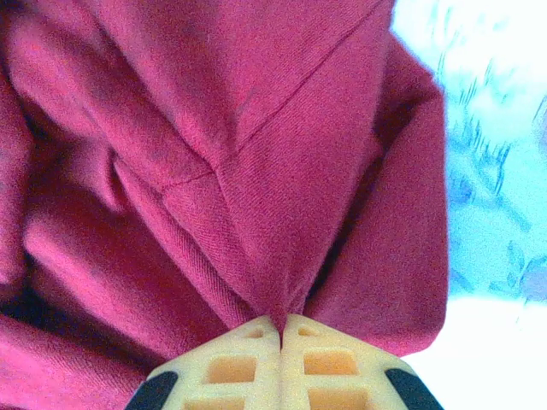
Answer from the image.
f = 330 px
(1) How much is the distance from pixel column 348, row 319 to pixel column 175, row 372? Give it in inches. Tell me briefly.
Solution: Going straight from pixel column 348, row 319 to pixel column 175, row 372 covers 3.0 inches.
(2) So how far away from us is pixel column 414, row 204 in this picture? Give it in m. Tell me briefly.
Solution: From where the picture was taken, pixel column 414, row 204 is about 0.130 meters away.
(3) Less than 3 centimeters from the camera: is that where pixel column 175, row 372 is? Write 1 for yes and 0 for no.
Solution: 0
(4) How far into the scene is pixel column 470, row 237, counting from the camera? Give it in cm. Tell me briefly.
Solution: Pixel column 470, row 237 sits 13.6 centimeters from the camera.
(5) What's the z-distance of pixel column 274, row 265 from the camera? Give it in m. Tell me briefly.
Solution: From where the picture was taken, pixel column 274, row 265 is about 0.112 meters away.
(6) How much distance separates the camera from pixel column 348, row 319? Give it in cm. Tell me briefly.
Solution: The camera is separated from pixel column 348, row 319 by 12.3 centimeters.
